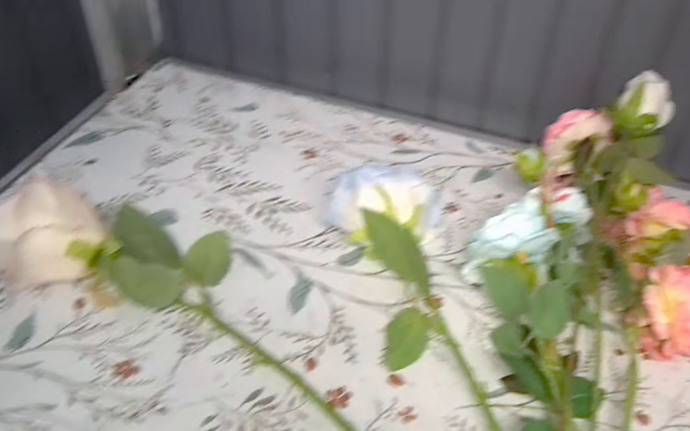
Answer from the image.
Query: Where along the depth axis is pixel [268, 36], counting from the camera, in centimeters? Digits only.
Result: 67.8
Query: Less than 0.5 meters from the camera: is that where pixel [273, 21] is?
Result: No
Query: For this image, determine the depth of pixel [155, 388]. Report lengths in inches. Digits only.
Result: 15.0
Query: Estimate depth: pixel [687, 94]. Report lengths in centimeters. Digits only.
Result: 54.4
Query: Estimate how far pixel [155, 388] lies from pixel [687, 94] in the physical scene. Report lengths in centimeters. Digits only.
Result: 54.6
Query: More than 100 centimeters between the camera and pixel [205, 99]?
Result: No
